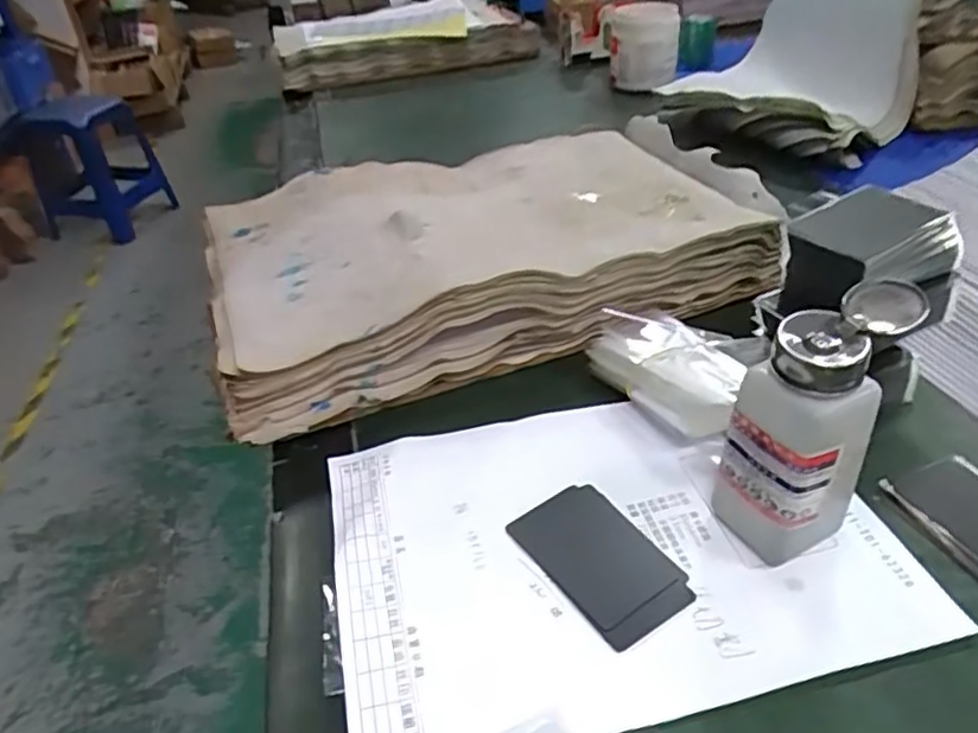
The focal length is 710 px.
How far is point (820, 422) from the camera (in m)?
0.332
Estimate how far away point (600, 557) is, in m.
0.385
